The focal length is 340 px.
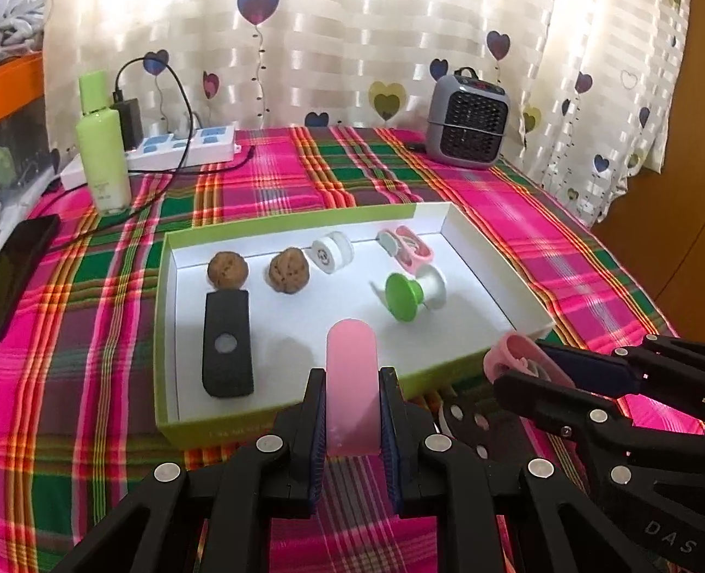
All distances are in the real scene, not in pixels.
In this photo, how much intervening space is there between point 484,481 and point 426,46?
61.6cm

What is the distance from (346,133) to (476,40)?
1.151ft

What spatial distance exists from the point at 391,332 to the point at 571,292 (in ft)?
0.628

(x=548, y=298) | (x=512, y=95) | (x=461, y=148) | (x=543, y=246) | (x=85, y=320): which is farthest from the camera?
(x=512, y=95)

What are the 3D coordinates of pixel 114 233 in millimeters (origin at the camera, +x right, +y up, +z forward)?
(-226, 52, 259)

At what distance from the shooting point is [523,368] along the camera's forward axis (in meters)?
0.123

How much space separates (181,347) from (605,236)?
111.9cm

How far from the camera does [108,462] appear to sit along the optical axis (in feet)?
0.415

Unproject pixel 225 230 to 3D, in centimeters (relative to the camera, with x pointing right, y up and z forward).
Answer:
(-9.1, 4.0, 22.6)

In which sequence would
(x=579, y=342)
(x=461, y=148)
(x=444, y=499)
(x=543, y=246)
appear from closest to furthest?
(x=444, y=499) → (x=579, y=342) → (x=543, y=246) → (x=461, y=148)

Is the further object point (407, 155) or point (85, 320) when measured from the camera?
point (407, 155)

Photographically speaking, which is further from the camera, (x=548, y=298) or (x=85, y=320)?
(x=548, y=298)

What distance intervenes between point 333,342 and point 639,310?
1.192 feet

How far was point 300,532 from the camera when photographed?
0.125m

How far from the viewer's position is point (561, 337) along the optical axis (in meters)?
0.230

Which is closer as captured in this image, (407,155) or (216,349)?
(216,349)

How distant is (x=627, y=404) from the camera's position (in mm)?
185

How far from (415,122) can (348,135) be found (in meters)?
0.157

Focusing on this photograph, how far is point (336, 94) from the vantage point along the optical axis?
1.632 feet

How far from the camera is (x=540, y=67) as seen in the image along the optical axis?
19.76 inches

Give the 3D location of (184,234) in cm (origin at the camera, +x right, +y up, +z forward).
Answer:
(-11.9, 3.8, 21.5)

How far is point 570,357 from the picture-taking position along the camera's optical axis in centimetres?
12.2

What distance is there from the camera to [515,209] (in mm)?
380
